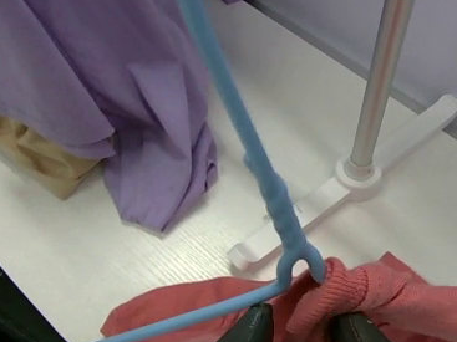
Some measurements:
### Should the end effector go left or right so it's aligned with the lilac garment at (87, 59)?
left

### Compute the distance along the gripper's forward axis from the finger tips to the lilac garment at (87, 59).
363 mm

